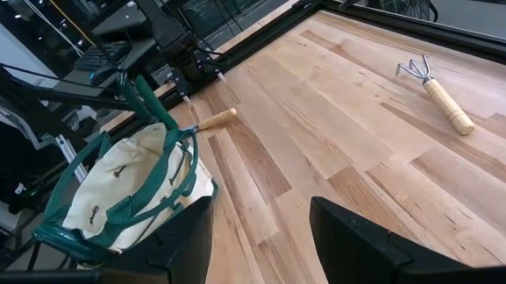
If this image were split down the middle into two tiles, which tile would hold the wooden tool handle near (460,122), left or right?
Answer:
right
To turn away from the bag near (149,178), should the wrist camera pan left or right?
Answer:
right
